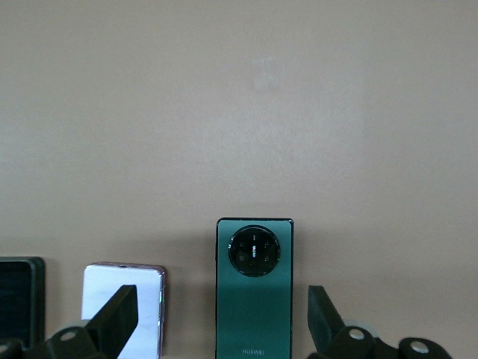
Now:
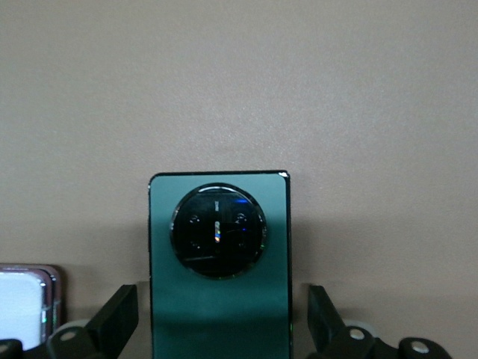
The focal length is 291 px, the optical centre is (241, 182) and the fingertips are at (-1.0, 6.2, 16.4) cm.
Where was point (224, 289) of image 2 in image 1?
[256, 280]
